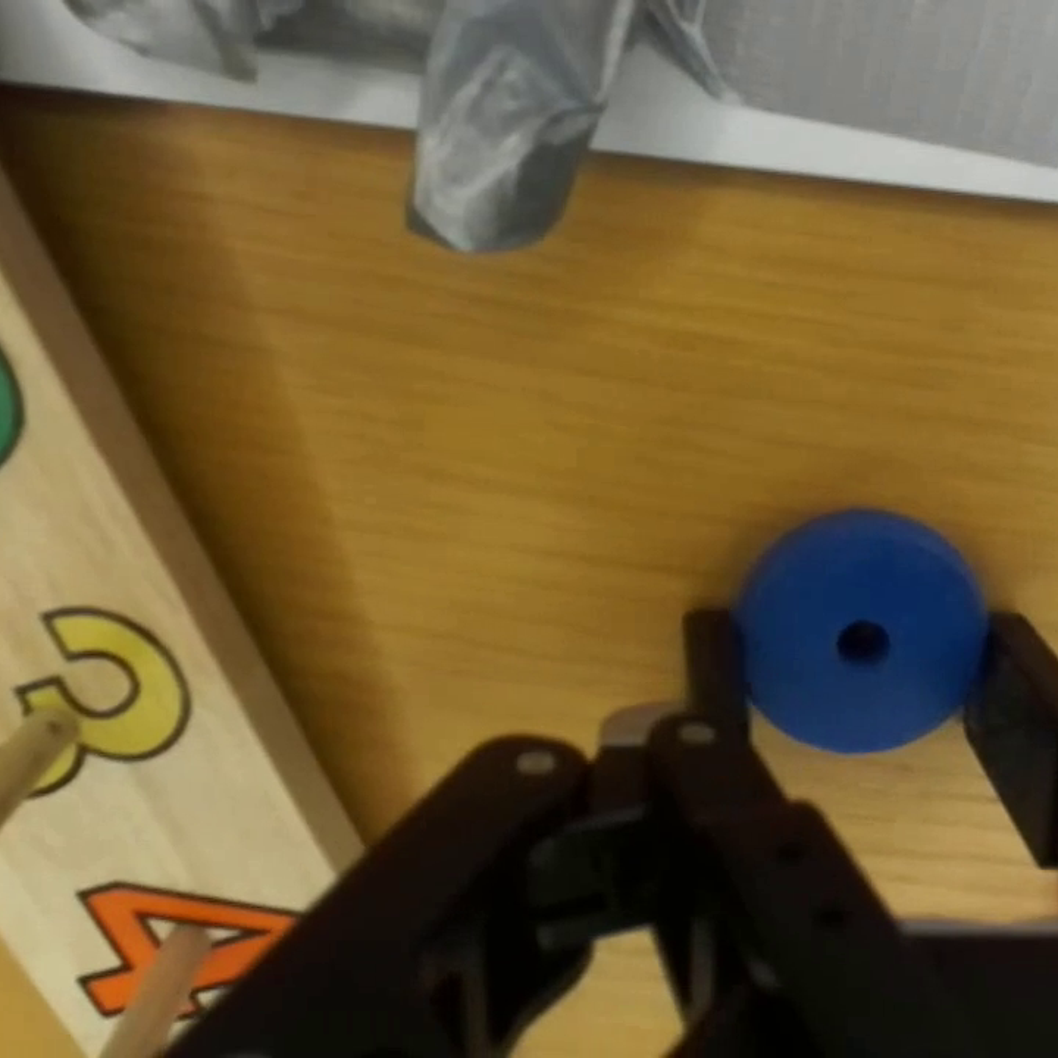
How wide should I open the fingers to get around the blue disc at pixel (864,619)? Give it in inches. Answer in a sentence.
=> The real-world width of the blue disc at pixel (864,619) is close to 1.4 in.
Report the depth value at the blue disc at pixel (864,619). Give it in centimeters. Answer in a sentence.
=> In this image, the depth of the blue disc at pixel (864,619) is roughly 15.3 cm.
